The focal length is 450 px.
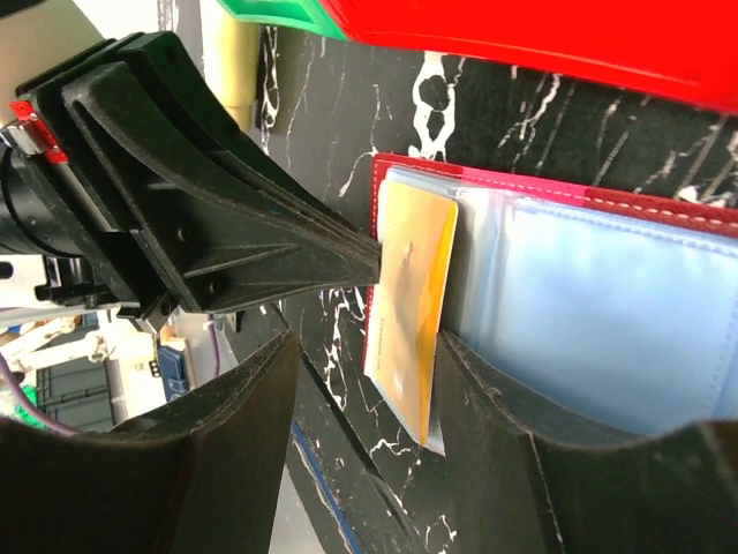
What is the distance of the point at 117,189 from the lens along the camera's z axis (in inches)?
6.10

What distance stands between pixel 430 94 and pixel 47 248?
16.9cm

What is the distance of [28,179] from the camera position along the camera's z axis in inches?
5.82

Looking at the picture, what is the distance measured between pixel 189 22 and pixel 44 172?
35.6 centimetres

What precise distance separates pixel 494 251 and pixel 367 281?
69mm

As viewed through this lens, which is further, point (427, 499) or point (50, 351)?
point (50, 351)

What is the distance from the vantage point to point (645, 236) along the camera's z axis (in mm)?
97

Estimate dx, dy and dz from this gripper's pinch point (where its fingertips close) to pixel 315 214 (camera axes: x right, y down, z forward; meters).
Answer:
(-0.020, -0.046, 0.029)

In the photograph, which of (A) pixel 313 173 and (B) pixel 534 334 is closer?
(B) pixel 534 334

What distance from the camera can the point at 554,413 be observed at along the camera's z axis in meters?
0.08

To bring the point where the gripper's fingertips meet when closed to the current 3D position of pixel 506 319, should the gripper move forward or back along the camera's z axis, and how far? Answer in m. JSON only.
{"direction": "back", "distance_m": 0.020}

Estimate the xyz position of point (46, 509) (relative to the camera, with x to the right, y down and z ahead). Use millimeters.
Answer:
(-28, 20, 39)

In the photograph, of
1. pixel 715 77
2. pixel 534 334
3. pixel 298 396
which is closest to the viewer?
pixel 715 77

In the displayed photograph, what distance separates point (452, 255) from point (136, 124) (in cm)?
10.9

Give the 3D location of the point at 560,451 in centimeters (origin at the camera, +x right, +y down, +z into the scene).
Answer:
(2.2, 1.9, 5.1)

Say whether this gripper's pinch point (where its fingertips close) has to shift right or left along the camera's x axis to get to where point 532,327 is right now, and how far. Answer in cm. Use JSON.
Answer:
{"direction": "right", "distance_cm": 4.6}

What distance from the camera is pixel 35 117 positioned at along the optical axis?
0.13 meters

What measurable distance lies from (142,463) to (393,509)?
217 millimetres

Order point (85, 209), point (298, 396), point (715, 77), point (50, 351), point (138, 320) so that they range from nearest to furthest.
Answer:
point (715, 77) < point (85, 209) < point (138, 320) < point (298, 396) < point (50, 351)

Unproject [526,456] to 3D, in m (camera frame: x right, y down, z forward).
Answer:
(0.022, 0.024, 0.062)

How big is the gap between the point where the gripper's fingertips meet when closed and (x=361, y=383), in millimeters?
95

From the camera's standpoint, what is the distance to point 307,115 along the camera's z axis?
0.24 m

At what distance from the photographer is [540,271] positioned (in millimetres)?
118

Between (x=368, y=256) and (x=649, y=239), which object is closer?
(x=649, y=239)

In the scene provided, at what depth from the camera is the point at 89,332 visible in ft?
4.49

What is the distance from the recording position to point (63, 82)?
137 millimetres

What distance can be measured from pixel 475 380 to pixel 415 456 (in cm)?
11.9
